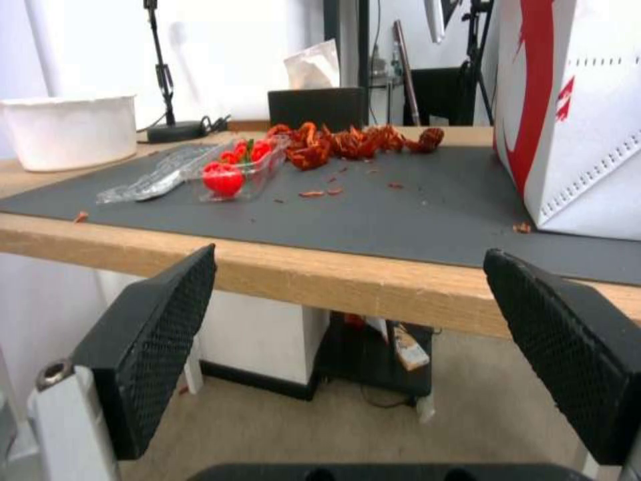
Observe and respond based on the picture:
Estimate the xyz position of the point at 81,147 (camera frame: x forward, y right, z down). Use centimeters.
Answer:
(58.3, -43.3, -12.7)

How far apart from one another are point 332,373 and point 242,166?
987mm

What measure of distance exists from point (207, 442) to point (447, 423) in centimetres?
82.2

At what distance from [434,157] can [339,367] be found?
86.6cm

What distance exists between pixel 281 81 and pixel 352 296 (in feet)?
2.48

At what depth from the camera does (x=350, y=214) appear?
0.34 m

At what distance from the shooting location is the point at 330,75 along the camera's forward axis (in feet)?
2.61

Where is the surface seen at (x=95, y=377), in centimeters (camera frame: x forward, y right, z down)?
(6.8, -4.7, 2.1)

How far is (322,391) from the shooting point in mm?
1246

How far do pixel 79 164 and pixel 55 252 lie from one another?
0.32 metres

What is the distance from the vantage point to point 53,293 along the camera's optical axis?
1.17 meters

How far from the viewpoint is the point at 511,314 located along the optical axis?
0.351ft

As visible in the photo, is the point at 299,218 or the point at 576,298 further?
the point at 299,218

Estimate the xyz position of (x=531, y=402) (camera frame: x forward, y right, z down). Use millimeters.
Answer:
(1156, 759, 434)

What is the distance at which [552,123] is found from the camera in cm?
25.9

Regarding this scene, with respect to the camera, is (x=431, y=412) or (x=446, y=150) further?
(x=431, y=412)

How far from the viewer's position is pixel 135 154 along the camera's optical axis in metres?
0.69

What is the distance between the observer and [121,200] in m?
0.40

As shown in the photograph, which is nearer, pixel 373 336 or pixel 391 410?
pixel 391 410

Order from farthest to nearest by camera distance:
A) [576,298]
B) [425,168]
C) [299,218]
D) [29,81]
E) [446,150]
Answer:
[29,81] > [446,150] > [425,168] > [299,218] > [576,298]

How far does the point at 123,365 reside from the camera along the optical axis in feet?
0.23

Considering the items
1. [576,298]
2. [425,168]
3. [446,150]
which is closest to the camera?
[576,298]

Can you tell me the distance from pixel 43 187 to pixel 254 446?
33.29 inches
